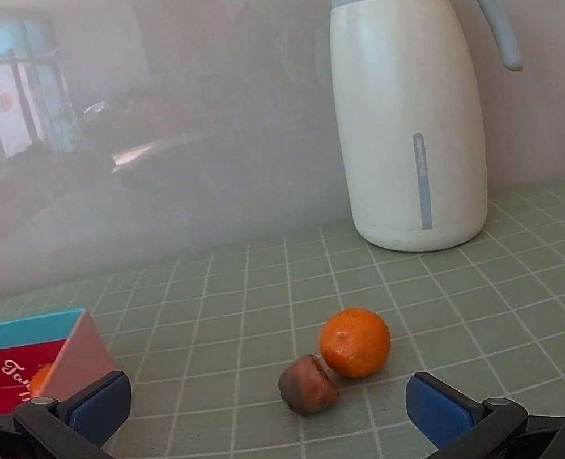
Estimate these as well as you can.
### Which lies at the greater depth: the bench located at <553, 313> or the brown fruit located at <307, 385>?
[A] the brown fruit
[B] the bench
[B] the bench

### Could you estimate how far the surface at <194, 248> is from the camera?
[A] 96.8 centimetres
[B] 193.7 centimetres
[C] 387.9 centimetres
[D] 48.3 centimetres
[D] 48.3 centimetres

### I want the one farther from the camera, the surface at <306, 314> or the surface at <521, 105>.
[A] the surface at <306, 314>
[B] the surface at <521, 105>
[B] the surface at <521, 105>

